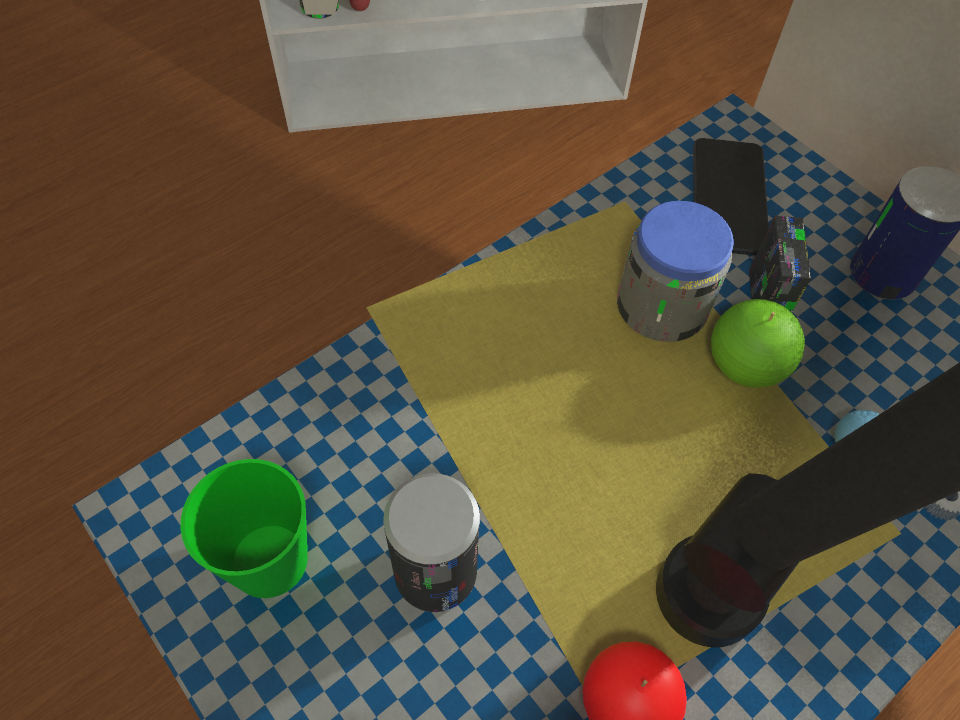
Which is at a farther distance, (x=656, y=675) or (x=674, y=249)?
(x=674, y=249)

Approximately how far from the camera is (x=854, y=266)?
845mm

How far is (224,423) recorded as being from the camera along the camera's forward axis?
29.65 inches

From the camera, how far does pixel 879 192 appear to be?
39.73 inches

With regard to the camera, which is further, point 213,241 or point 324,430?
point 213,241

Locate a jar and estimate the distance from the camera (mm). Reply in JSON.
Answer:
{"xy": [674, 270], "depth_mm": 720}

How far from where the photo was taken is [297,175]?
191.1cm

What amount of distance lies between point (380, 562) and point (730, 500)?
283 mm

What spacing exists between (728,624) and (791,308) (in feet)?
1.000

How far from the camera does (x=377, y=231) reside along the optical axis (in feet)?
5.999

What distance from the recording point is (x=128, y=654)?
135.4cm

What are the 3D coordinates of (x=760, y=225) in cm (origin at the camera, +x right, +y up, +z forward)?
(28.9, 13.8, 87.7)

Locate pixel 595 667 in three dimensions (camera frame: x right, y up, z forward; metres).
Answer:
(0.081, -0.217, 0.601)

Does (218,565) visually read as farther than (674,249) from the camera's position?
No

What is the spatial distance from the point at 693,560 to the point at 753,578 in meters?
0.050

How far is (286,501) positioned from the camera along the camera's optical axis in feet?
2.160

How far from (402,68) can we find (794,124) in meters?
1.263

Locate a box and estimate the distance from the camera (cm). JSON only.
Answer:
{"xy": [781, 263], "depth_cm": 75.5}

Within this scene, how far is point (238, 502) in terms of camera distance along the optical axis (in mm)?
661
